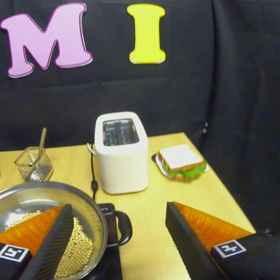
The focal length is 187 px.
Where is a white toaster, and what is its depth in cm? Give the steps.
Pixel: (121, 152)
Edges: (93, 154), (148, 151)
Apparent size = sqrt((148 - 93)**2 + (154 - 151)**2) = 55 px
Actual size ~ 12.5 cm
Depth = focal length * actual size / apparent size = 187 * 12.5 / 55 = 42.5 cm
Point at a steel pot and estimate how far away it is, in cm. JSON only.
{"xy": [17, 202], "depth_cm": 34.0}
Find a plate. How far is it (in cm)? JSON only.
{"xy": [162, 169], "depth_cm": 52.4}
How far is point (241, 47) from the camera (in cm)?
64.0
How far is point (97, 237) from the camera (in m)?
0.255
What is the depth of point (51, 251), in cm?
7.6
